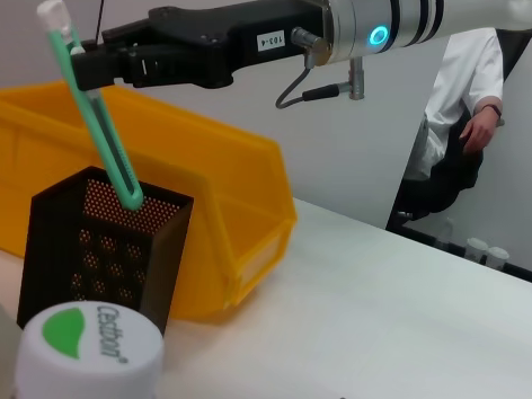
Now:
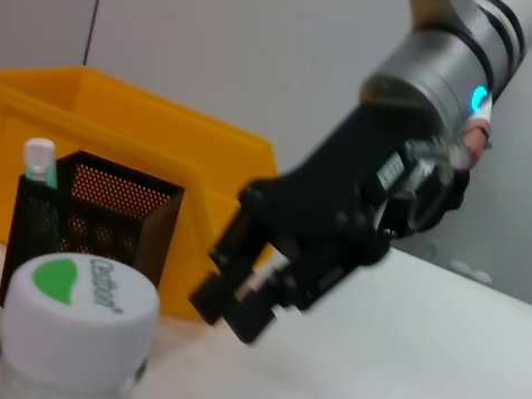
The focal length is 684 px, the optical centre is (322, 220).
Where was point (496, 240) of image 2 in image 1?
[513, 215]
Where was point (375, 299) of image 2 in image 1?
[388, 290]
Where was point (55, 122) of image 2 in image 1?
[64, 138]
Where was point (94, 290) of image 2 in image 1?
[100, 340]
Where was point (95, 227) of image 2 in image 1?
[107, 244]
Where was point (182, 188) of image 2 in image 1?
[191, 198]
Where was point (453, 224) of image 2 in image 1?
[469, 203]
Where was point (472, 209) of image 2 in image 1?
[487, 185]
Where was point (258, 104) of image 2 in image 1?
[264, 100]
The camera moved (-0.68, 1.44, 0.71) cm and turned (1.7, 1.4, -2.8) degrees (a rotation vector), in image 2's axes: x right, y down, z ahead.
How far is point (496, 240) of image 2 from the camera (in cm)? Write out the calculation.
Same point in image 1: (513, 215)
Lens distortion: small
With the camera's turn undone = (513, 215) rotated by (-1.7, -1.4, 2.8) degrees = (495, 244)
Parallax in y = 244 - 240 = 4 px, too small to triangulate
Estimated depth ≈ 279.6 cm
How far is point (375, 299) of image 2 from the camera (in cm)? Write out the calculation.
Same point in image 1: (388, 290)
Lens distortion: small
With the camera's turn undone = (388, 290) rotated by (-1.7, -1.4, 2.8) degrees = (367, 313)
Parallax in y = 313 - 299 = 14 px
Pixels from centre = 313 - 220 = 93 px
Depth = (focal length × move down - pixels from centre × move ahead) / parallax = (684 × 1.44 - 93 × 0.71) / 14 = (984.96 - 66.03) / 14 = 918.93 / 14 = 65.6 cm
